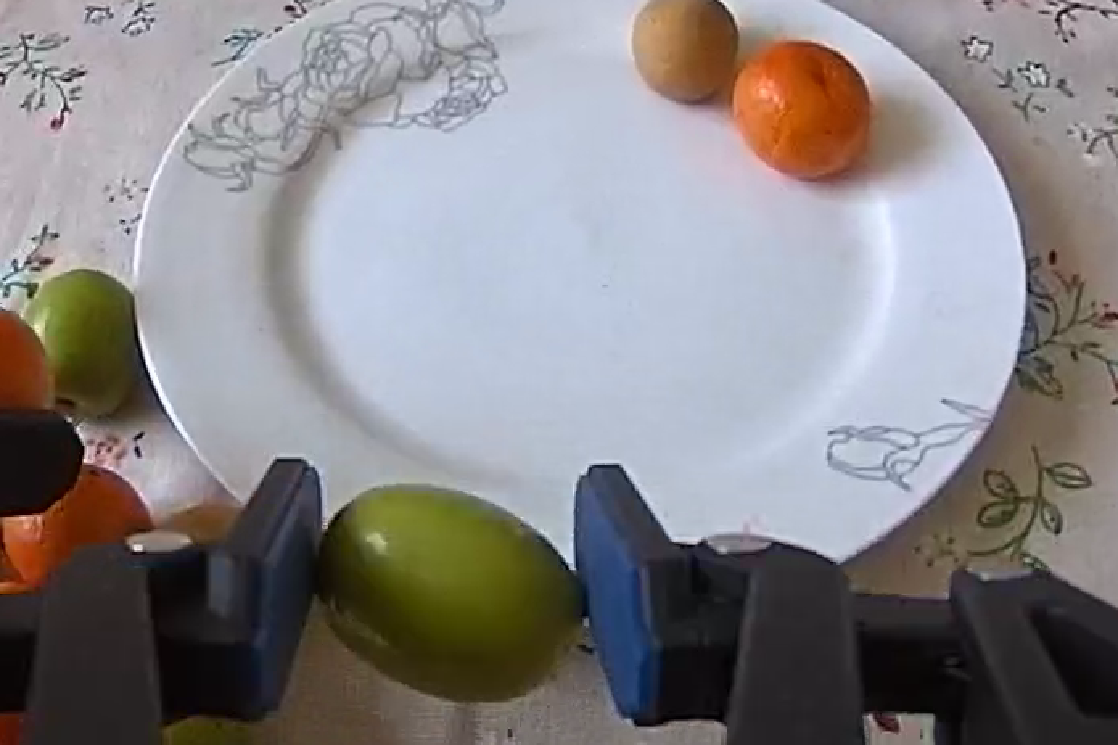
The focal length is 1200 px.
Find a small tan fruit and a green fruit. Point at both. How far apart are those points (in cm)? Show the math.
Small tan fruit: pixel (682, 44), depth ≈ 29.3 cm
Green fruit: pixel (448, 592), depth ≈ 12.7 cm
Offset across the image ≈ 10.2 cm
Depth offset = 29.3 - 12.7 = 16.6 cm
Distance = √(offset across the image² + depth offset²) = √(10.2² + 16.6²) = 19.5 cm
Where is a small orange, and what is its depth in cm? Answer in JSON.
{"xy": [800, 108], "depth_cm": 26.8}
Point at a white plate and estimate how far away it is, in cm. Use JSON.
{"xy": [587, 287], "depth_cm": 26.8}
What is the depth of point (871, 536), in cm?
20.5
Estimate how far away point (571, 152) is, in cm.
29.6
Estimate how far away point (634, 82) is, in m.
0.31
